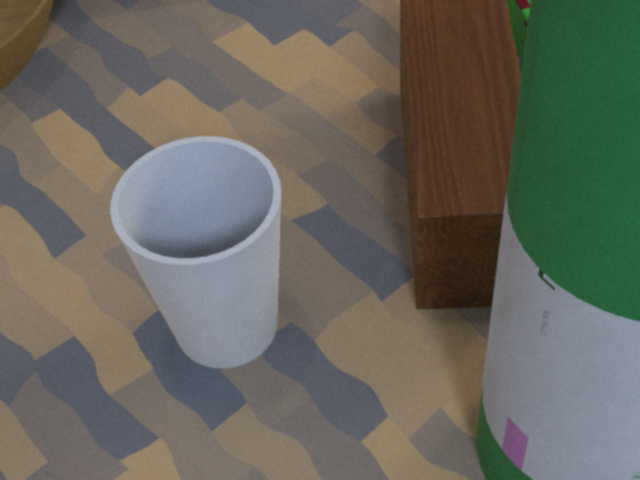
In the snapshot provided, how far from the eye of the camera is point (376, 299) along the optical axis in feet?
1.536

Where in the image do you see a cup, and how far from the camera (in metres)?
(204,219), 0.444 metres

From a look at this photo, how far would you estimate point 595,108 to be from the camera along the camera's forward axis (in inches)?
8.83

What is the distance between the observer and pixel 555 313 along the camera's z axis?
0.286 metres

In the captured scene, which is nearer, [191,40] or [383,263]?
[383,263]

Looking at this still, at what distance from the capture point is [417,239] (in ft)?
1.386

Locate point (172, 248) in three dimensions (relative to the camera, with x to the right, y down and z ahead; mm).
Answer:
(-67, 4, 444)

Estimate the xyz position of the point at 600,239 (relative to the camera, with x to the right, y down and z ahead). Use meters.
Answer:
(0.072, 0.000, 0.252)

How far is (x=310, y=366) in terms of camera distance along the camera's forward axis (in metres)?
0.447

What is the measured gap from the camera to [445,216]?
16.14 inches

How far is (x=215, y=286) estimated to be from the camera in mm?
388

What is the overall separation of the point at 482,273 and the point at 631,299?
7.04 inches

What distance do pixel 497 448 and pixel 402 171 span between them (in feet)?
0.610

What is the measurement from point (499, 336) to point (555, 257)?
2.70 inches

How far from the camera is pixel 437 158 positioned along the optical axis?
0.431 metres

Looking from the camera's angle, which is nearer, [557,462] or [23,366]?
[557,462]

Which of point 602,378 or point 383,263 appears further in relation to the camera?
point 383,263

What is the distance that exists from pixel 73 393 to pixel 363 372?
132 mm
